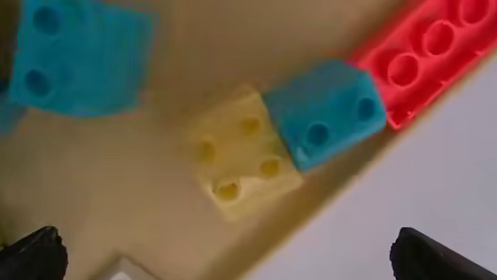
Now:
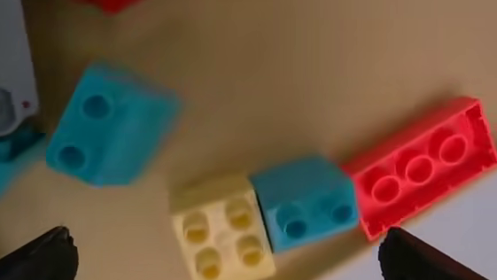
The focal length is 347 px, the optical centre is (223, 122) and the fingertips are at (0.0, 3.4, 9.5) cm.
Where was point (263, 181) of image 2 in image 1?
[276, 96]
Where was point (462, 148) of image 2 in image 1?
[484, 3]
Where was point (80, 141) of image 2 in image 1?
[40, 63]
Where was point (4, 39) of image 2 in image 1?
out of view
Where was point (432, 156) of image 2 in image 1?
[451, 20]
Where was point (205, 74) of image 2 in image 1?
out of view
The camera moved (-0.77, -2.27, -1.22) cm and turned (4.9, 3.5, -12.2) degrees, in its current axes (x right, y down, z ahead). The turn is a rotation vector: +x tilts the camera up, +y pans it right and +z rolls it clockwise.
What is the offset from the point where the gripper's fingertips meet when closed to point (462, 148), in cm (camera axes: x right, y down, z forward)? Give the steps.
In image 1: (484, 3)
Lens distortion: small
Corrected for the turn = (484, 3) rotated by (-4.9, -3.5, 12.2) degrees = (463, 91)
Parallax in y = 91 - 148 = -57 px
Pixels from centre = 91 - 122 = -31 px
Depth = (focal length * move down - pixels from centre * move ahead) / parallax = (347 * (-2.27) - (-31) * (-1.22)) / (-57) = (-787.69 - 37.82) / (-57) = -825.51 / (-57) = 14.5 cm
Right of the camera = (x - centre x) * depth / focal length = (462 - 223) * 14.5 / 347 = 10.0 cm
Down from the camera = (y - centre y) * depth / focal length = (148 - 122) * 14.5 / 347 = 1.1 cm
From the fingertips = (right, down, depth) - fingertips = (10.0, 1.1, 14.5) - (0.0, 3.4, 9.5) = (10.0, -2.3, 5.0) cm
Between the fingers? no
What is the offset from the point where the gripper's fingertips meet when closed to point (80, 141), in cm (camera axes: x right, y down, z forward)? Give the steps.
In image 1: (40, 63)
Lens distortion: small
Corrected for the turn = (40, 63) rotated by (-4.9, -3.5, 12.2) degrees = (29, 51)
Parallax in y = 51 - 141 = -90 px
Pixels from centre = 51 - 122 = -71 px
Depth = (focal length * move down - pixels from centre * move ahead) / parallax = (347 * (-2.27) - (-71) * (-1.22)) / (-90) = (-787.69 - 86.62) / (-90) = -874.31 / (-90) = 9.7 cm
Right of the camera = (x - centre x) * depth / focal length = (80 - 223) * 9.7 / 347 = -4.0 cm
Down from the camera = (y - centre y) * depth / focal length = (141 - 122) * 9.7 / 347 = 0.5 cm
From the fingertips = (right, down, depth) - fingertips = (-4.0, 0.5, 9.7) - (0.0, 3.4, 9.5) = (-4.0, -2.9, 0.2) cm
Between the fingers? no
